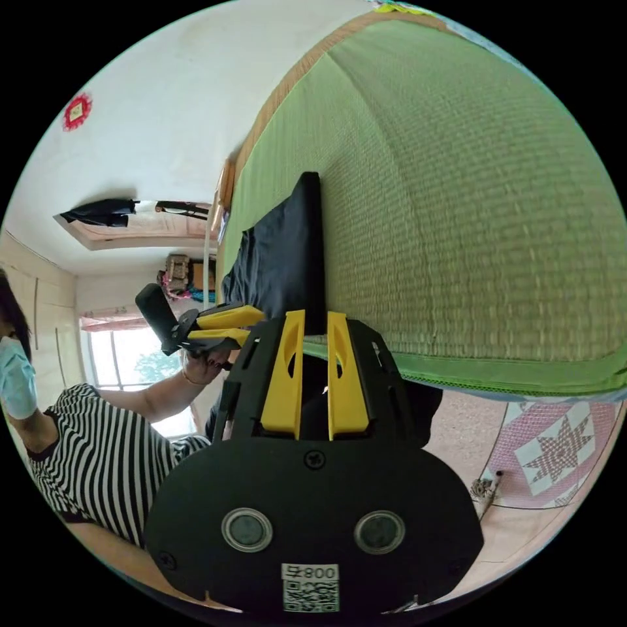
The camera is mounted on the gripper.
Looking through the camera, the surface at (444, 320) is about 5.7 in away.
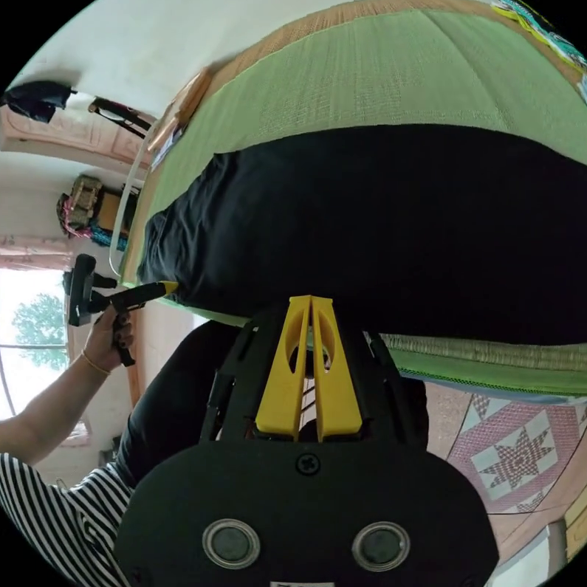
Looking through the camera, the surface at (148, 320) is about 114.8 in away.
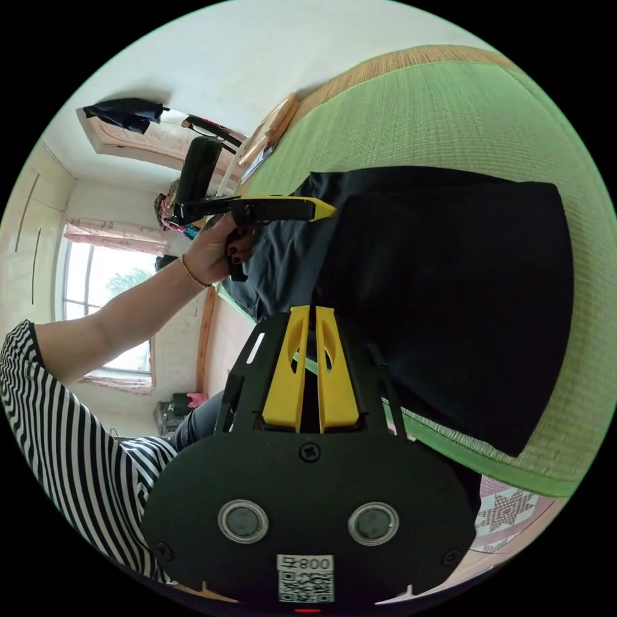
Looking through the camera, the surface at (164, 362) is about 132.9 in away.
